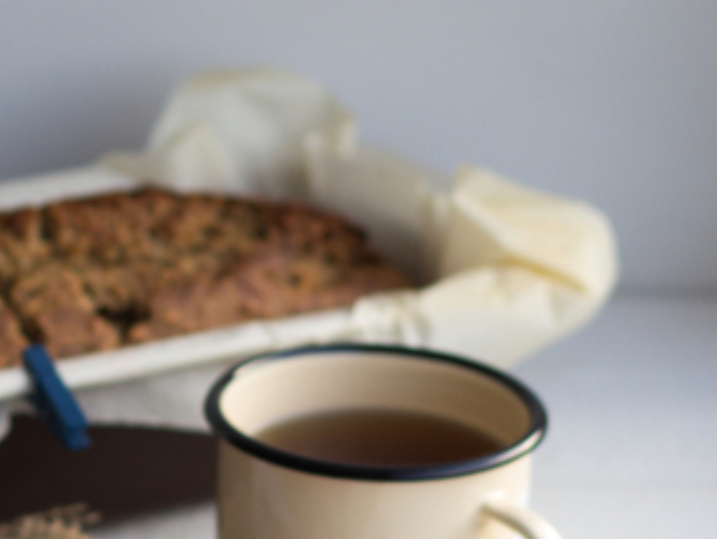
The object referred to as the blue mug rim is roughly nine centimetres long.
The z-distance from the camera to the blue mug rim is fifty-six centimetres.
